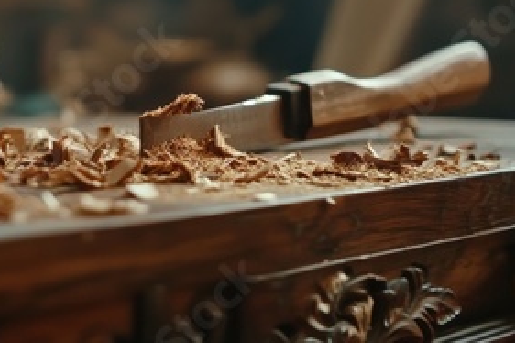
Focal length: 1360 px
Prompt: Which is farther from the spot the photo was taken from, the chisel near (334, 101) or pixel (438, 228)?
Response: The chisel near (334, 101).

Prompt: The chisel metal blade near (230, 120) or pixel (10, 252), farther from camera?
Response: The chisel metal blade near (230, 120).

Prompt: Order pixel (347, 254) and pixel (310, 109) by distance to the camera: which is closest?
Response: Pixel (347, 254).

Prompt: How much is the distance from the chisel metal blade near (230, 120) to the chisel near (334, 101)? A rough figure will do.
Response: 11 cm.

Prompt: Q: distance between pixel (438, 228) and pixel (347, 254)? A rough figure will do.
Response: 8 cm.

